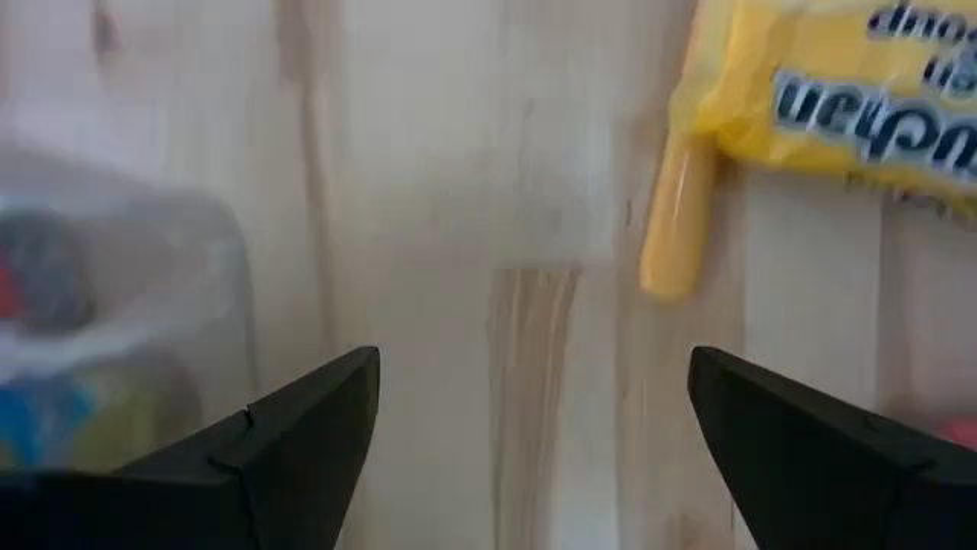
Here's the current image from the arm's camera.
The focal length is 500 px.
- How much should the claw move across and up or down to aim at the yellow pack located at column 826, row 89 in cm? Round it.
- Right by 8 centimeters and up by 6 centimeters.
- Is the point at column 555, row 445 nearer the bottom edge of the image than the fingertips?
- Yes.
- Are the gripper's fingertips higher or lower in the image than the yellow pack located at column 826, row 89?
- Lower.
